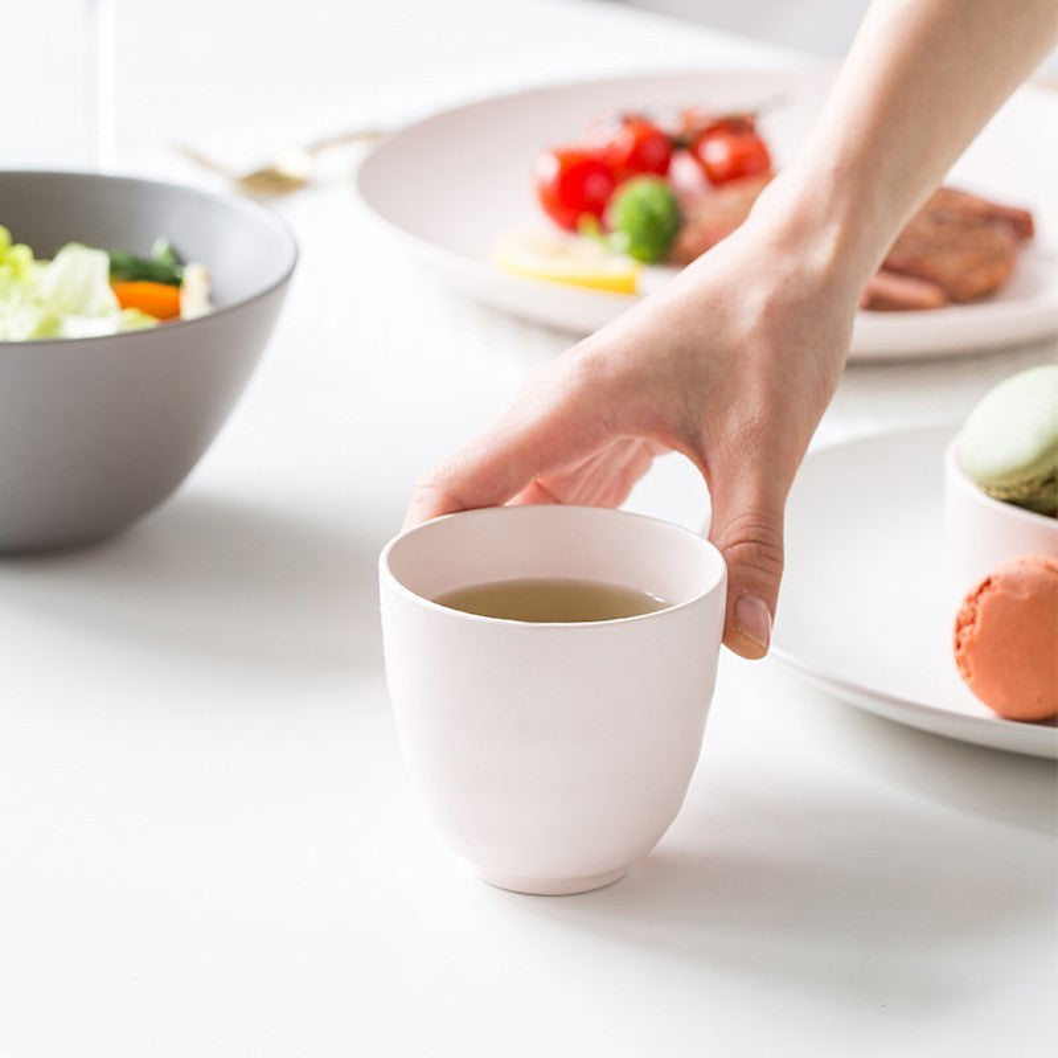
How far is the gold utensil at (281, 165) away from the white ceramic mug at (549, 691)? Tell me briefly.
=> It's about 53.9 cm.
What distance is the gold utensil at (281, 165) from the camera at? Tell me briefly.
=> I'd say 115.9 cm.
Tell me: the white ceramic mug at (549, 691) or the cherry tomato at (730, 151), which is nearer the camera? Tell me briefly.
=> Closer: the white ceramic mug
